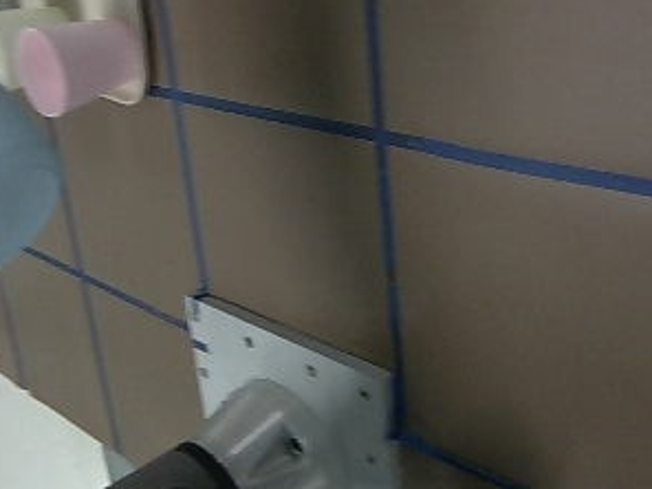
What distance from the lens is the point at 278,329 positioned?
34.07 inches

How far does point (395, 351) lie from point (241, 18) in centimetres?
27.4

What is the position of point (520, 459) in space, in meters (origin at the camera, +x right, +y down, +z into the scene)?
(0.133, 0.147, 0.711)

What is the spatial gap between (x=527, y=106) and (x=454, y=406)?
243 millimetres

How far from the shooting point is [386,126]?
27.13 inches

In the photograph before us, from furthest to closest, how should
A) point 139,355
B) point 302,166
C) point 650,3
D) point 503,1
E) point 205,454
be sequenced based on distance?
point 139,355 → point 205,454 → point 302,166 → point 503,1 → point 650,3

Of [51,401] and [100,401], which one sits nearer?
[100,401]

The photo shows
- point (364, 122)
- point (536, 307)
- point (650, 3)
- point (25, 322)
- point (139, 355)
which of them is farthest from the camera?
point (25, 322)

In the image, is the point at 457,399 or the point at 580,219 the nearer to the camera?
the point at 580,219

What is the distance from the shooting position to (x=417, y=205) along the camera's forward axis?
2.280 ft

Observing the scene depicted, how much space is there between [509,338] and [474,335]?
0.029 meters

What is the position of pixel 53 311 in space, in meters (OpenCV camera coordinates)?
(-0.329, 0.082, 1.228)

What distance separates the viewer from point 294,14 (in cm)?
71.6

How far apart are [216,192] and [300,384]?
0.580ft

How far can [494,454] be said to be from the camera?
73.0 cm

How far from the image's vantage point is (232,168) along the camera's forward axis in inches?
33.08

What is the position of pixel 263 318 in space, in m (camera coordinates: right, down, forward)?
(-0.054, 0.064, 0.885)

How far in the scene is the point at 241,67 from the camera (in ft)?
2.565

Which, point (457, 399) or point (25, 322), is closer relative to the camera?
point (457, 399)

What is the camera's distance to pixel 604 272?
0.601 metres

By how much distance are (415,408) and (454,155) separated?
219mm

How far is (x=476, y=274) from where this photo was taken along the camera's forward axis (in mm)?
678

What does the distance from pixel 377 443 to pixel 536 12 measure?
380 mm
